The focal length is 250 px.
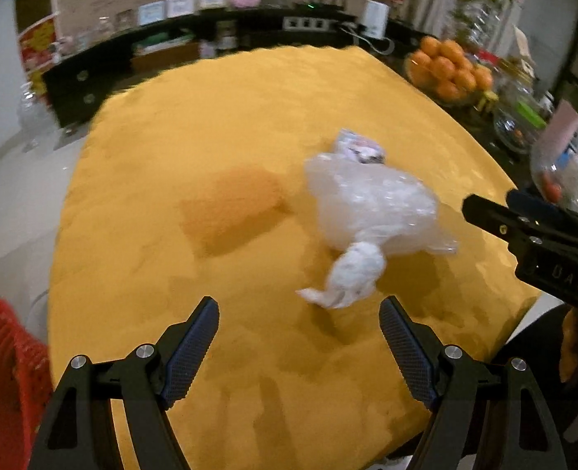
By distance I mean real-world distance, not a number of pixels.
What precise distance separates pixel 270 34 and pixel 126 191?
3.929 feet

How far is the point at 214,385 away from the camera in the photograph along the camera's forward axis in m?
0.132

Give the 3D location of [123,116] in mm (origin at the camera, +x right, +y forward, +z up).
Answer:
(-259, 303, 184)

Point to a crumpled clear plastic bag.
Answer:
(376, 205)

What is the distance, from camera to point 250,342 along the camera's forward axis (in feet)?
0.493

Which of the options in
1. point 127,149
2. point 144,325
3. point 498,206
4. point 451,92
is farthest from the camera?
point 451,92

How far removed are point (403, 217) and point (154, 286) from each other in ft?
0.576

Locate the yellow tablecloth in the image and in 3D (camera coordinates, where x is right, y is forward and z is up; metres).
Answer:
(256, 106), at (-0.045, 0.314, 0.174)

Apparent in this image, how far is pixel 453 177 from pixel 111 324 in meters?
0.379

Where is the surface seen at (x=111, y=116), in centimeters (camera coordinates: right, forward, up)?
(-28.9, 30.5, 19.1)

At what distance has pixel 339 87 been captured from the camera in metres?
0.377

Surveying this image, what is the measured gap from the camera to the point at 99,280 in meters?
0.161

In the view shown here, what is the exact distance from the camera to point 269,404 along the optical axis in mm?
128

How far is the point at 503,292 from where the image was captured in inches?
6.96

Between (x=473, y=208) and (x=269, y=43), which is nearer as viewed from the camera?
(x=473, y=208)

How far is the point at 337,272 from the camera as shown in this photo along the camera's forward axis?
0.471 ft

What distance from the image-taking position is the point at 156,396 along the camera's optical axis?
55 millimetres

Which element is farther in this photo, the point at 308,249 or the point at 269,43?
the point at 269,43

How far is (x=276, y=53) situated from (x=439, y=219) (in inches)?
19.94
